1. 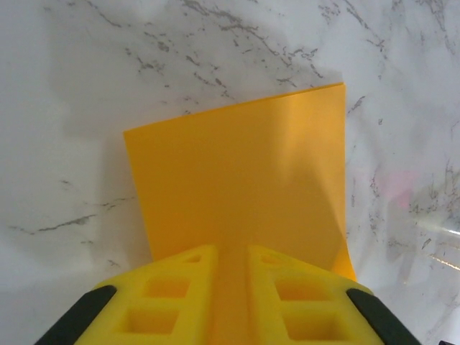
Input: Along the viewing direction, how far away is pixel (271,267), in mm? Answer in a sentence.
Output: Pixel (271,267) is at a depth of 74 mm.
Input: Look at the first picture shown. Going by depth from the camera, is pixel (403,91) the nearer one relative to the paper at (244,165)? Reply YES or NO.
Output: NO
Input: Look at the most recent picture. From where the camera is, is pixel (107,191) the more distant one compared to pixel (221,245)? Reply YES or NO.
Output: NO
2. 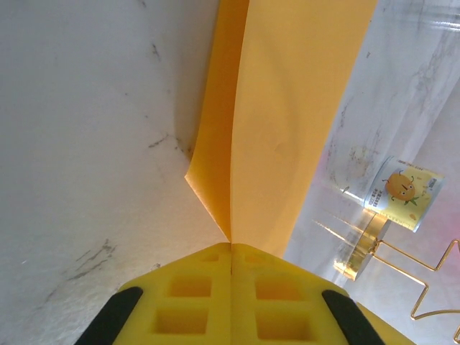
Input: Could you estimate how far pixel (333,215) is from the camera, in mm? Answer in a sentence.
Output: Pixel (333,215) appears at a camera distance of 258 mm.
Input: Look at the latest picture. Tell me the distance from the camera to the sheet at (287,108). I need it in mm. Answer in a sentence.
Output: In camera coordinates, the sheet at (287,108) has a depth of 114 mm.
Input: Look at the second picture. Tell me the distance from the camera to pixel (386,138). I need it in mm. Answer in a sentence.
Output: The camera sees pixel (386,138) at a depth of 288 mm.
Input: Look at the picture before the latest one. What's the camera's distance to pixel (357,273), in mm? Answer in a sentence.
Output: From the lens, pixel (357,273) is about 160 mm away.
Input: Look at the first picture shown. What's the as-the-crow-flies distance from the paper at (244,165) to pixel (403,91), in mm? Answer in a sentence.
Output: Between the paper at (244,165) and pixel (403,91), the distance is 113 mm.
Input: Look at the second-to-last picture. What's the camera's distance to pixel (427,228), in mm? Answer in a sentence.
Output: The picture puts pixel (427,228) at a depth of 208 mm.
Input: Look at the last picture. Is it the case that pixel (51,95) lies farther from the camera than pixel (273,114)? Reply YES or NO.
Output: NO
